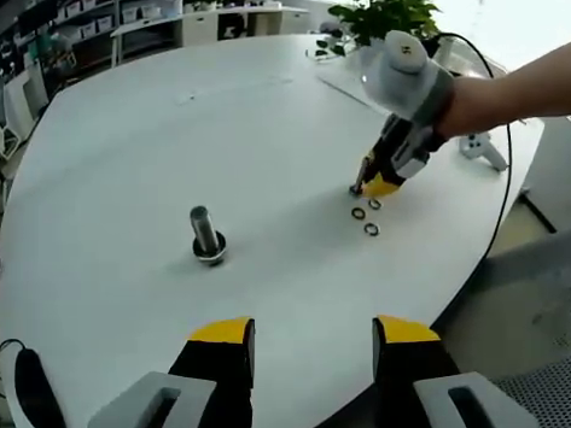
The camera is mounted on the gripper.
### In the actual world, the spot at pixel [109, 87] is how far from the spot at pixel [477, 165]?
1041 mm

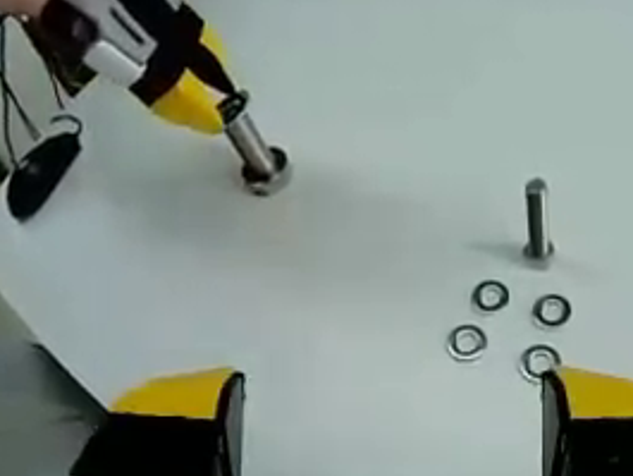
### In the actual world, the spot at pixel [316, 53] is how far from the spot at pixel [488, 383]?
337 mm

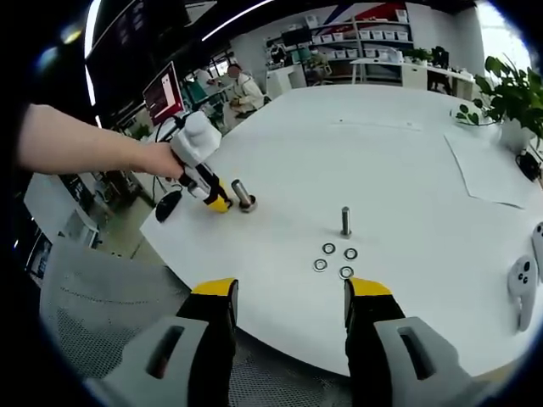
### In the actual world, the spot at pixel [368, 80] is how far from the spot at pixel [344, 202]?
5049 mm

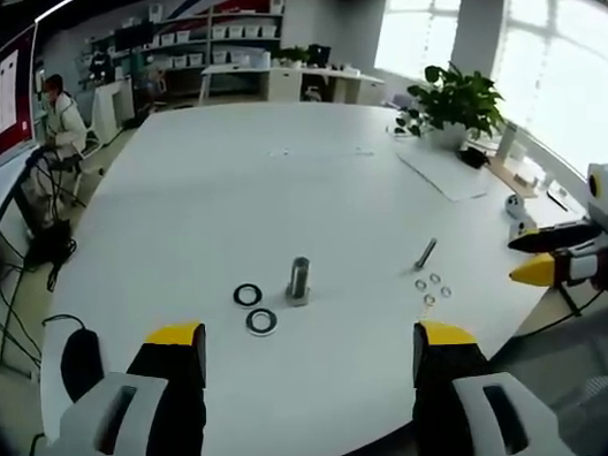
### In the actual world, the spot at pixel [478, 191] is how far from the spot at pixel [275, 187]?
588 mm

